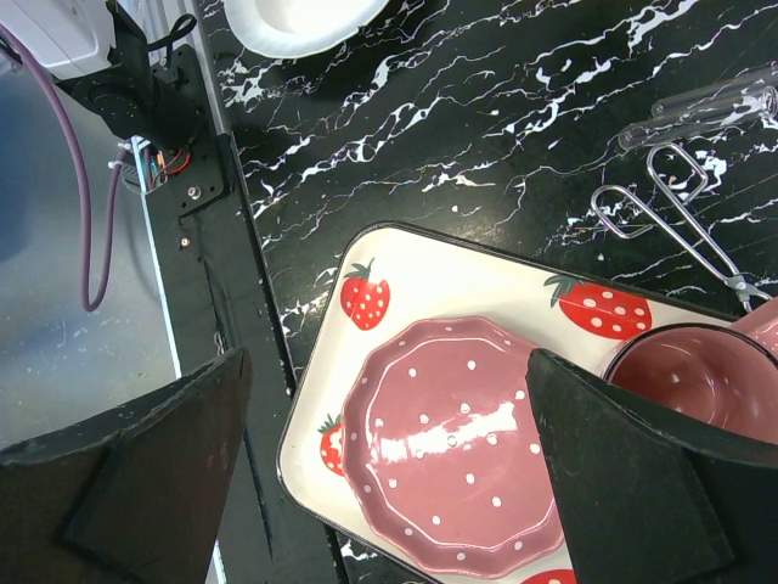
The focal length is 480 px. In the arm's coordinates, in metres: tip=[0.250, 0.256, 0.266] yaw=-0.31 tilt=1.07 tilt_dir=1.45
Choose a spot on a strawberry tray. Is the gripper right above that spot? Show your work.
Strawberry tray: pixel (404, 274)
Spot straight below the gripper: (495, 368)
Gap right in the image ≈ -0.077 m
Gap up in the image ≈ 0.083 m
Image right, in the arm's axes = (cos(yaw), sin(yaw)) = (cos(-0.31), sin(-0.31)) = (0.952, -0.305)
Image up, in the arm's axes = (-sin(yaw), cos(yaw)) = (0.305, 0.952)
Move = gap right · image right + gap up · image up = -0.077 · (0.952, -0.305) + 0.083 · (0.305, 0.952) = (-0.048, 0.103) m
Goal = tip + move = (0.250, 0.256) + (-0.048, 0.103) = (0.202, 0.359) m
Distance to move = √((-0.048)² + 0.103²) = 0.114 m
Lined up (within 0.02 m)? 0.114 ≥ 0.02, so no
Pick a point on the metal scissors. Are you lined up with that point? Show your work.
Metal scissors: pixel (747, 291)
Spot straight below the gripper: (495, 368)
Gap right in the image ≈ 0.176 m
Gap up in the image ≈ 0.050 m
Image right, in the arm's axes = (cos(yaw), sin(yaw)) = (cos(-0.31), sin(-0.31)) = (0.952, -0.305)
Image up, in the arm's axes = (-sin(yaw), cos(yaw)) = (0.305, 0.952)
Move = gap right · image right + gap up · image up = 0.176 · (0.952, -0.305) + 0.050 · (0.305, 0.952) = (0.183, -0.006) m
Goal = tip + move = (0.250, 0.256) + (0.183, -0.006) = (0.433, 0.250) m
Distance to move = √(0.183² + (-0.006)²) = 0.183 m
Lined up (within 0.02 m)? 0.183 ≥ 0.02, so no
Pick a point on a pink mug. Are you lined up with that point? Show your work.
Pink mug: pixel (714, 374)
Spot straight below the gripper: (495, 368)
Gap right in the image ≈ 0.147 m
Gap up in the image ≈ -0.006 m
Image right, in the arm's axes = (cos(yaw), sin(yaw)) = (cos(-0.31), sin(-0.31)) = (0.952, -0.305)
Image up, in the arm's axes = (-sin(yaw), cos(yaw)) = (0.305, 0.952)
Move = gap right · image right + gap up · image up = 0.147 · (0.952, -0.305) + (-0.006) · (0.305, 0.952) = (0.138, -0.051) m
Goal = tip + move = (0.250, 0.256) + (0.138, -0.051) = (0.388, 0.205) m
Distance to move = √(0.138² + (-0.051)²) = 0.147 m
Lined up (within 0.02 m)? 0.147 ≥ 0.02, so no
